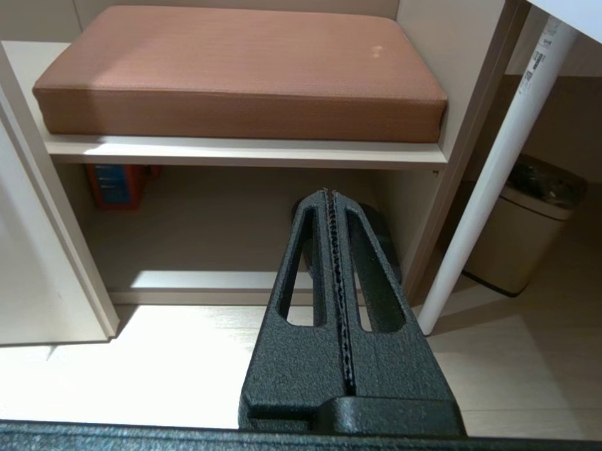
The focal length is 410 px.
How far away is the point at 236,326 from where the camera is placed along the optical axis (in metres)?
0.91

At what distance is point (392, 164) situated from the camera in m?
0.69

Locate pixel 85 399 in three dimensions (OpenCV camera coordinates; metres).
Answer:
(-0.421, 0.341, 0.765)

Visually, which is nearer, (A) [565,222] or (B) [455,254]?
(B) [455,254]

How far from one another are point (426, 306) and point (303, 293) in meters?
0.27

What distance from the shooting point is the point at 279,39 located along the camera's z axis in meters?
0.81

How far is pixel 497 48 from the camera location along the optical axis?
56.7cm

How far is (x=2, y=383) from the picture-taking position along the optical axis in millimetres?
775

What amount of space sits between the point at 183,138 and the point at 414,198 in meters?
0.48

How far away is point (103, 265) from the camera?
3.044 ft

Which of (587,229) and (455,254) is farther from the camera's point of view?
(587,229)

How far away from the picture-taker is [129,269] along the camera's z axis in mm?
928

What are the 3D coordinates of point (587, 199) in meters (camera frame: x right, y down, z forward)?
(0.927, -0.084, 1.322)

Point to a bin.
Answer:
(525, 231)

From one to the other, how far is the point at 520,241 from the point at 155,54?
85.4cm

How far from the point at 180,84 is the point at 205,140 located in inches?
3.92

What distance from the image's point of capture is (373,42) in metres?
0.83
